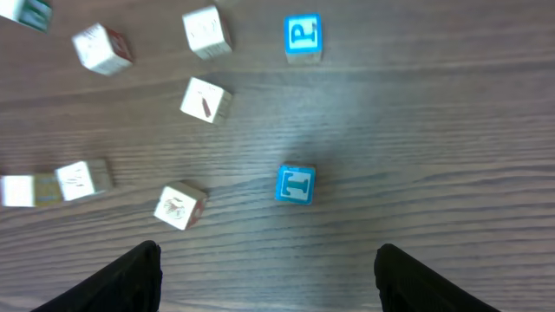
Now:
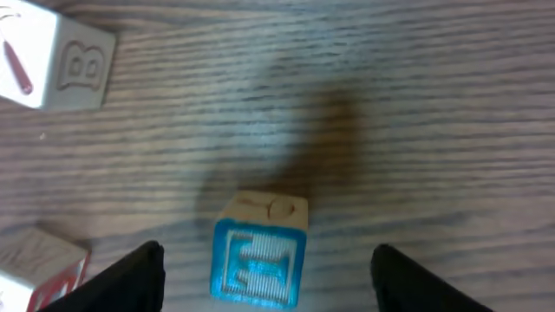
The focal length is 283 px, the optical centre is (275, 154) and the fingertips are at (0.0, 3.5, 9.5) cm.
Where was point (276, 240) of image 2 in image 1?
[302, 174]
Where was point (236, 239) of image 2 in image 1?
[286, 174]
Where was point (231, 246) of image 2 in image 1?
[284, 177]
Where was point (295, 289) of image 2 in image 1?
[309, 195]
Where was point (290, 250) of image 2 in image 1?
[307, 178]
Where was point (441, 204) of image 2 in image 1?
[376, 169]
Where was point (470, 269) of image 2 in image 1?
[391, 200]
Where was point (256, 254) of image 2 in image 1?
[294, 180]
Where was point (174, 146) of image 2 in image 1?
[254, 143]
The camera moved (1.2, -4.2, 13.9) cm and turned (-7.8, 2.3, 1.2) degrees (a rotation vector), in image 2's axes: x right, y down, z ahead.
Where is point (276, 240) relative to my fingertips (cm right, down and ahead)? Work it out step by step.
Match in image 1: (302, 174)
Lens distortion: small
With the camera's turn undone = (302, 174) rotated by (7.8, -2.3, -1.2) degrees = (291, 135)
Disparity in y = 135 − 240 = -105 px
Pixels from centre = 135 − 154 = -19 px
Depth = (focal length × move down − pixels from centre × move ahead) / disparity = (283 × (-4.2) − (-19) × 13.9) / (-105) = (-1188.6 − (-264.1)) / (-105) = -924.5 / (-105) = 8.8 cm
Right of the camera = (x − centre x) × depth / focal length = (276 − 275) × 8.8 / 283 = 0.0 cm
Down from the camera = (y − centre y) × depth / focal length = (240 − 154) × 8.8 / 283 = 2.7 cm
Offset = (right, down, depth) − fingertips = (0.0, 2.7, 8.8) − (0.0, 3.5, 9.5) = (0.0, -0.8, -0.7) cm
If I closed now, would that point be between the fingertips? yes
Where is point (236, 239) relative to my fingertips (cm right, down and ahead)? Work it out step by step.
Match in image 1: (286, 174)
Lens distortion: small
With the camera's turn undone = (286, 174) rotated by (7.8, -2.3, -1.2) degrees = (275, 135)
Disparity in y = 135 − 239 = -104 px
Pixels from centre = 135 − 154 = -19 px
Depth = (focal length × move down − pixels from centre × move ahead) / disparity = (283 × (-4.2) − (-19) × 13.9) / (-104) = (-1188.6 − (-264.1)) / (-104) = -924.5 / (-104) = 8.9 cm
Right of the camera = (x − centre x) × depth / focal length = (236 − 275) × 8.9 / 283 = -1.2 cm
Down from the camera = (y − centre y) × depth / focal length = (239 − 154) × 8.9 / 283 = 2.7 cm
Offset = (right, down, depth) − fingertips = (-1.2, 2.7, 8.9) − (0.0, 3.5, 9.5) = (-1.2, -0.8, -0.6) cm
If I closed now, would that point be between the fingertips? yes
